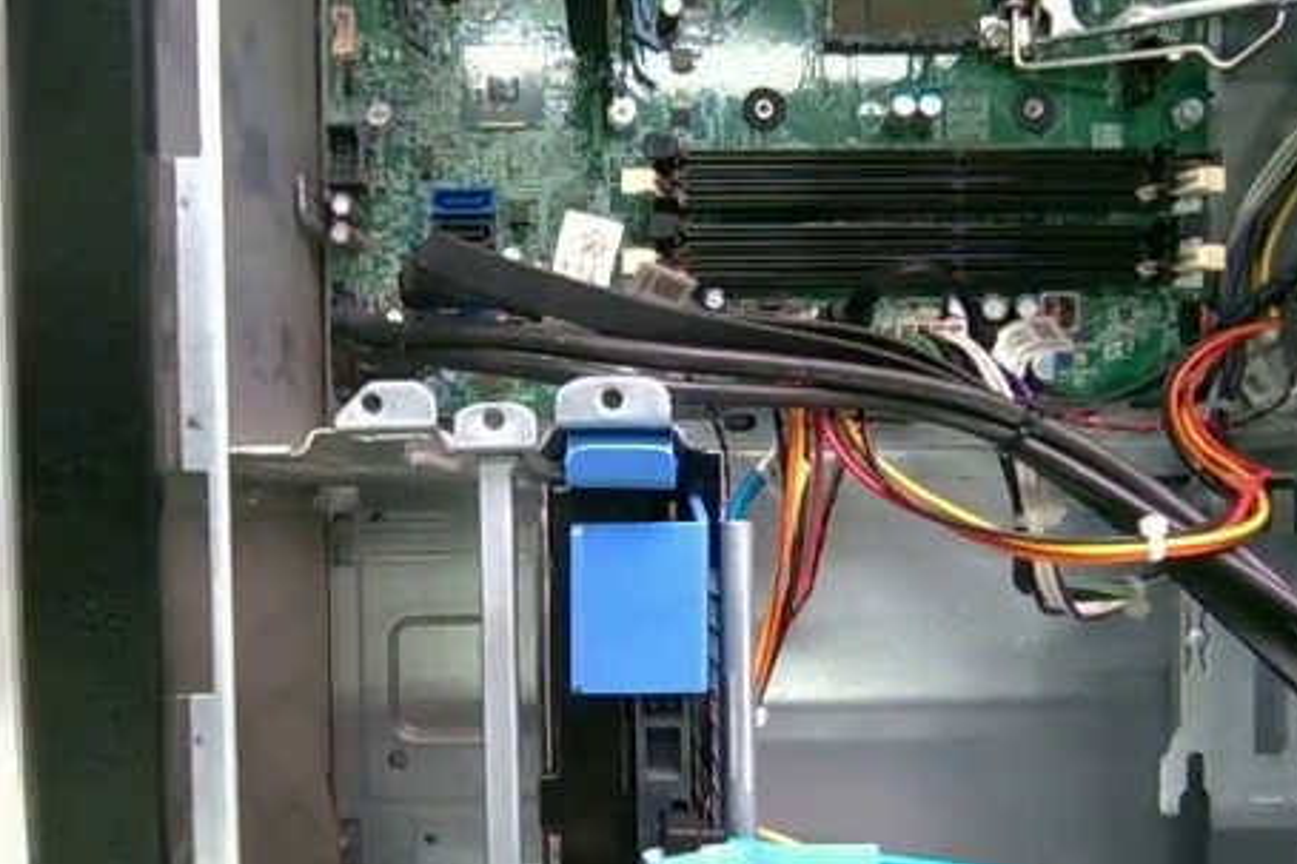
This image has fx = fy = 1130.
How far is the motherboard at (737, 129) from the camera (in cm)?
31.0
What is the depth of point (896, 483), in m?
0.25
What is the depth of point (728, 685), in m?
0.18
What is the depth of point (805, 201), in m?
0.30
